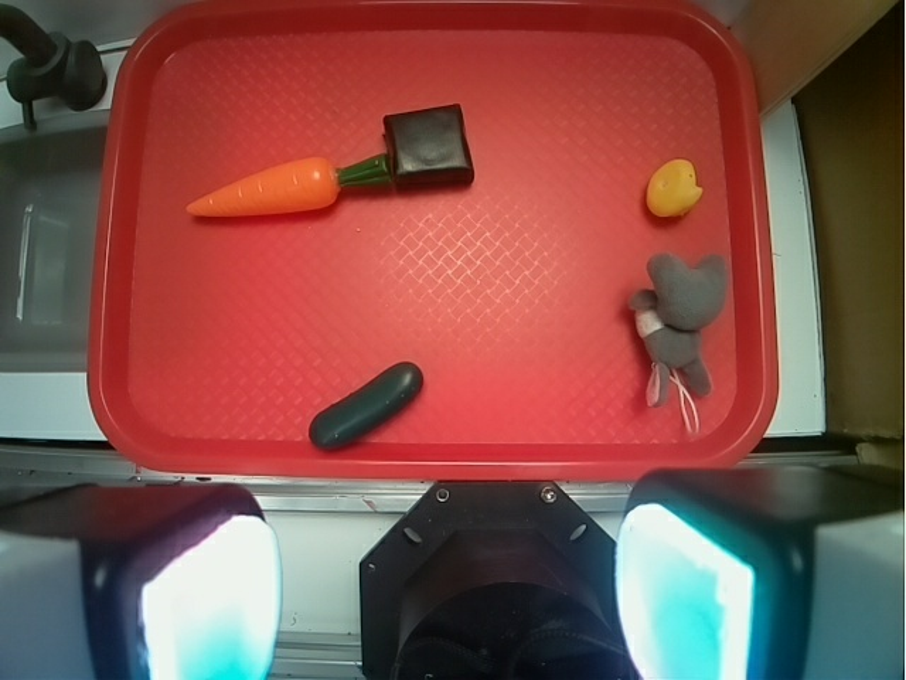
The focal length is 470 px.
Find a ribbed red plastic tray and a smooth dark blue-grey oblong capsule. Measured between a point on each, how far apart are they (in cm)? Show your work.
Ribbed red plastic tray: pixel (426, 454), depth: about 28.3 cm
Smooth dark blue-grey oblong capsule: pixel (365, 405), depth: about 27.6 cm
Difference in the image plane: about 4.7 cm
Depth difference = 28.3 - 27.6 = 0.7 cm
Total distance = sqrt(difference in the image plane^2 + depth difference^2) = sqrt(4.7^2 + 0.7^2) = 4.8 cm
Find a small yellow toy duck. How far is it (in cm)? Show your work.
Location: (673, 189)
Edges: (645, 198), (696, 181)
Span in the image = sqrt((696 - 645)^2 + (198 - 181)^2) = 54 px
True span: about 3.0 cm
Distance from the camera = focal length * true span / span in the image = 470 * 3.0 / 54 = 26.1 cm
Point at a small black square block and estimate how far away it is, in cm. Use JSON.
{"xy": [428, 146], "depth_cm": 28.8}
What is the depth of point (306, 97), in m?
0.313
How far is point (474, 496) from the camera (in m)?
0.265
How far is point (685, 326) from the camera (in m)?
0.252
